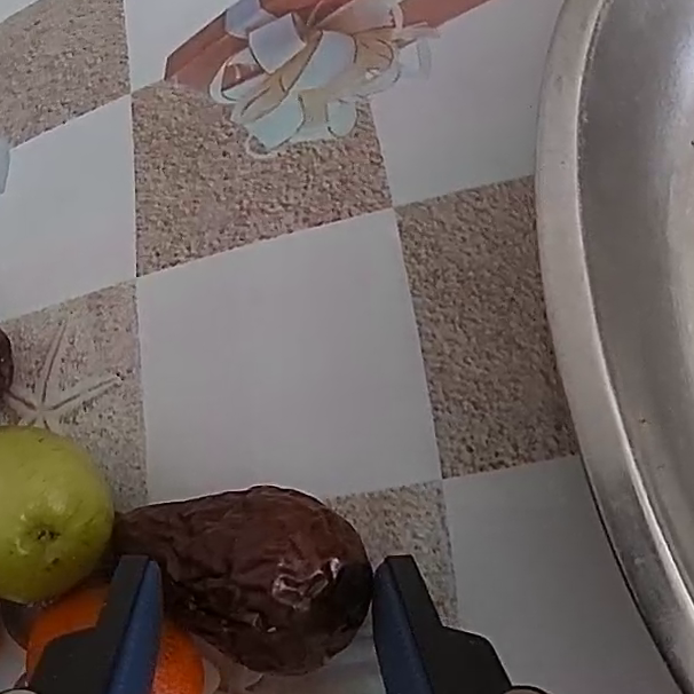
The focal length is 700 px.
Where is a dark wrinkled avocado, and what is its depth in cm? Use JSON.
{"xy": [266, 572], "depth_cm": 11.5}
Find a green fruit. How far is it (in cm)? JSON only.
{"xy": [18, 499], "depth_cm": 13.4}
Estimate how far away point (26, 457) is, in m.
0.139
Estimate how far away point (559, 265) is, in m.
0.103
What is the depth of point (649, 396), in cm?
10.4
